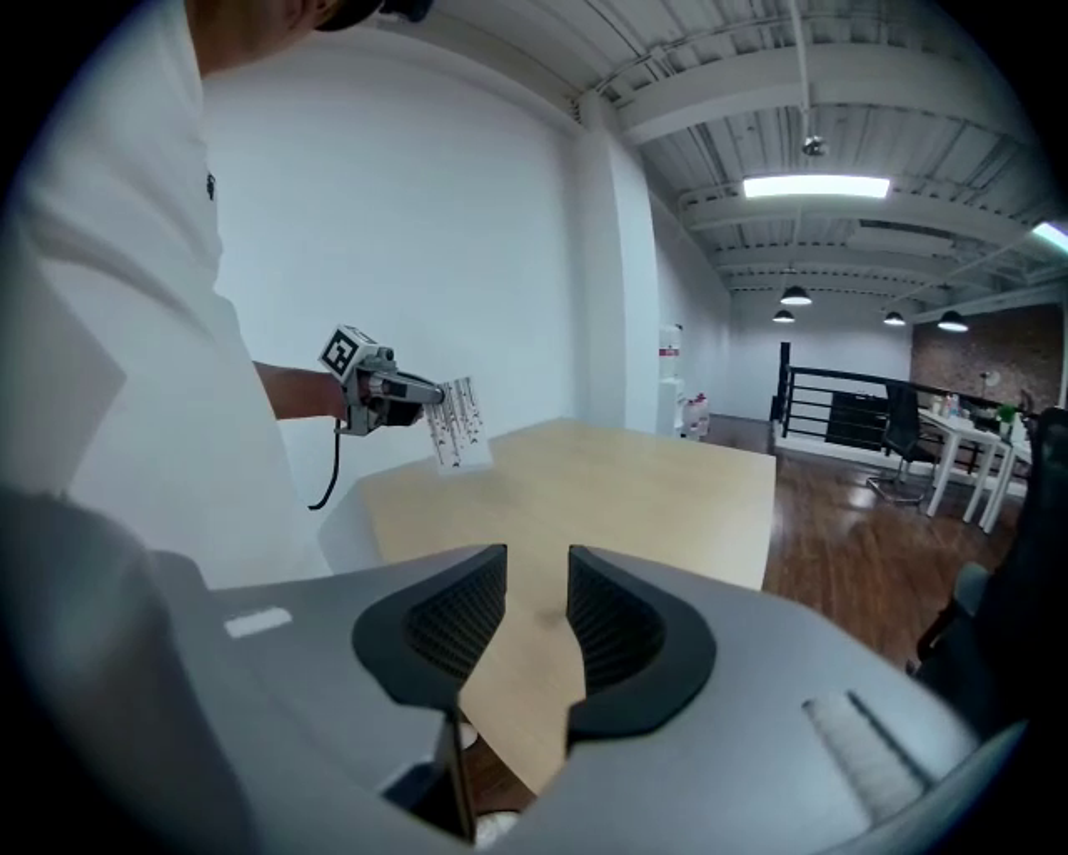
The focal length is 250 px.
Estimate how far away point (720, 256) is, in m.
3.45
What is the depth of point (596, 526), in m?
0.46
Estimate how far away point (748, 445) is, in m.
2.66
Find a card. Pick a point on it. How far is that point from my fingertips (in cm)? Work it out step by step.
Where the fingertips would meet: pixel (522, 542), depth ≈ 10.7 cm
Card: pixel (458, 431), depth ≈ 35.0 cm
Forward = object depth − fingertip depth = 35.0 − 10.7 = 24.3 cm
Right of the fingertips ≈ -10.7 cm
Down from the fingertips ≈ -4.2 cm
Straight-line distance = √(forward² + right² + down²) = √(24.3² + (-10.7)² + (-4.2)²) = 26.9 cm
